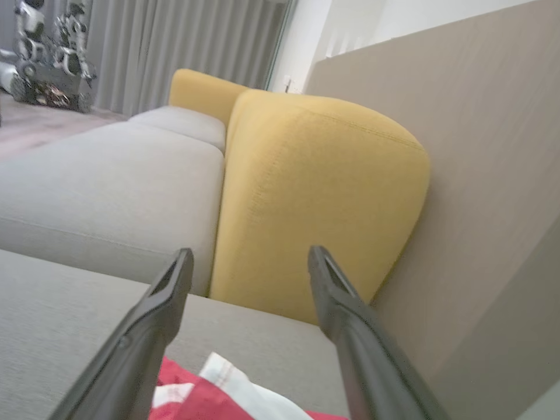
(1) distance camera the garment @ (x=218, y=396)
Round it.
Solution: Estimated at 18cm.
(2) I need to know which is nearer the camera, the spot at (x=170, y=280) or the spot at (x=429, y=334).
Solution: The spot at (x=170, y=280) sits closer.
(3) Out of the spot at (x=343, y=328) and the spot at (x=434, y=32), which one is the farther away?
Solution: The spot at (x=434, y=32) is the more distant one.
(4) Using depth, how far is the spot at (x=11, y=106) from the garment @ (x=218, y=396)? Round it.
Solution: Estimated: 322cm.
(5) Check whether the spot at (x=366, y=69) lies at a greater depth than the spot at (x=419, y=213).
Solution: yes
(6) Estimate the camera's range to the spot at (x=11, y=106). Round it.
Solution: That's 224cm.
